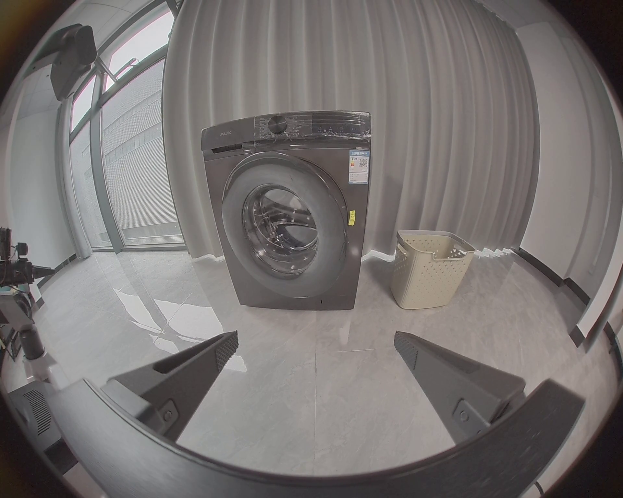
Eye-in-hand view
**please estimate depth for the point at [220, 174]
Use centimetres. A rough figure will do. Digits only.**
53

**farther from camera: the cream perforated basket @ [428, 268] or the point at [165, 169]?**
point at [165, 169]

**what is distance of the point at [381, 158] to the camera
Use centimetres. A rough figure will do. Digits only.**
100

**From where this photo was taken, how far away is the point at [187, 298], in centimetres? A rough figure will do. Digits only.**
87

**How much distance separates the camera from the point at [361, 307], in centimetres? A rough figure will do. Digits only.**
83

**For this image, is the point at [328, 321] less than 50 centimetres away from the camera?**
No.

